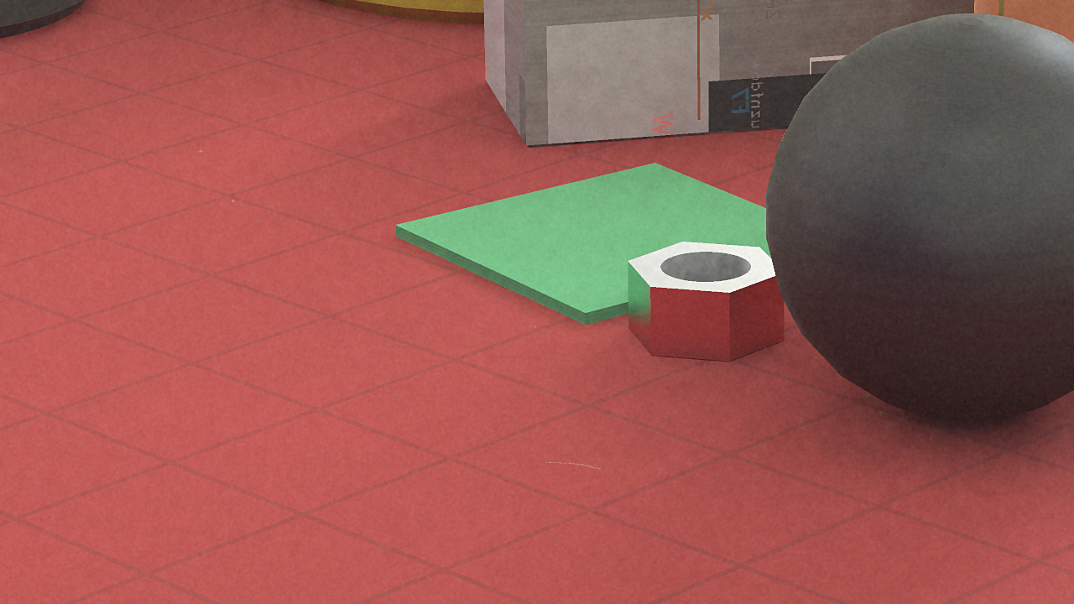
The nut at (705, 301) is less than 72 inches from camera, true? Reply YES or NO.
YES

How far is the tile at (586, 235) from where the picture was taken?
33.4 inches

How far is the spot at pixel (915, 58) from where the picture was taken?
28.9 inches

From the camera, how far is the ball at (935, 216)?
28.3 inches

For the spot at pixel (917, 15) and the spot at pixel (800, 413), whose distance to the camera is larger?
the spot at pixel (917, 15)

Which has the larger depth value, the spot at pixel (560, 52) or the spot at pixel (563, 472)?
the spot at pixel (560, 52)

